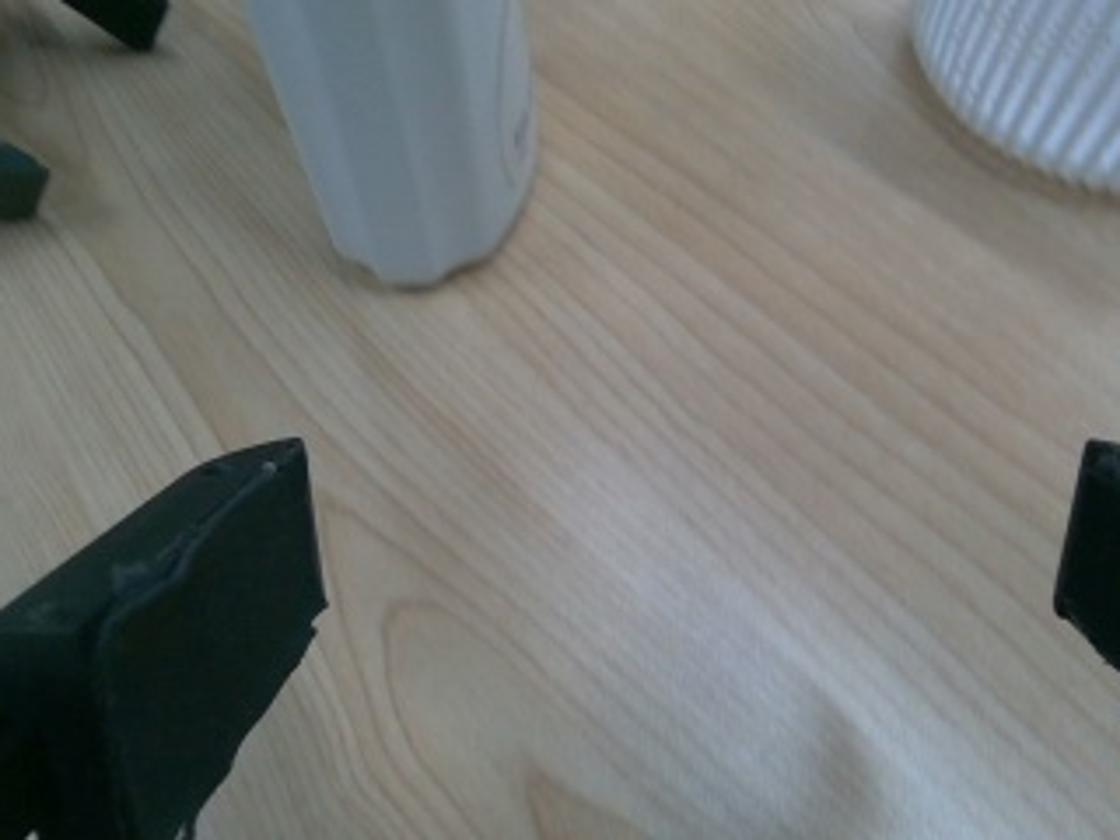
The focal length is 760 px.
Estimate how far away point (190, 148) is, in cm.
22.6
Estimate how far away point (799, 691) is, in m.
0.14
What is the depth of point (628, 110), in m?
0.24
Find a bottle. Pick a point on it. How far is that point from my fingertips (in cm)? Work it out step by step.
Where the fingertips would meet: pixel (678, 463), depth: about 11.2 cm
Bottle: pixel (400, 75), depth: about 15.7 cm
Forward = object depth - fingertip depth = 15.7 - 11.2 = 4.5 cm
Right of the fingertips: about -5.4 cm
Down from the fingertips: about -7.8 cm
Straight-line distance = sqrt(forward^2 + right^2 + down^2) = sqrt(4.5^2 + (-5.4)^2 + (-7.8)^2) = 10.5 cm
